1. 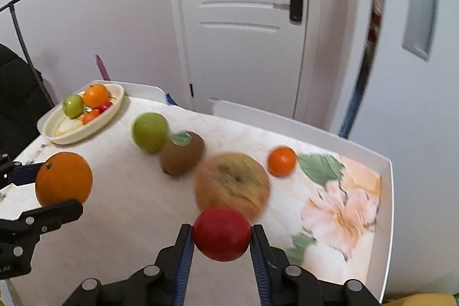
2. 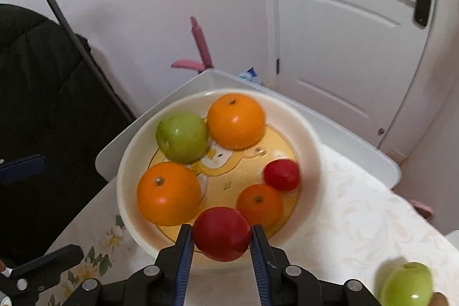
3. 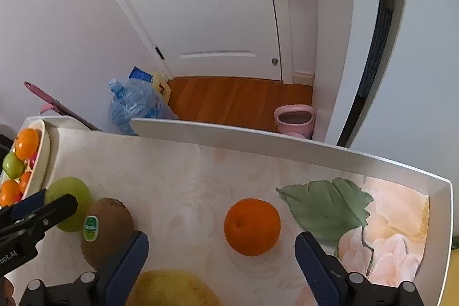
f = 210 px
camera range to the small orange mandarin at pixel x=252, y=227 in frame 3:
116 mm
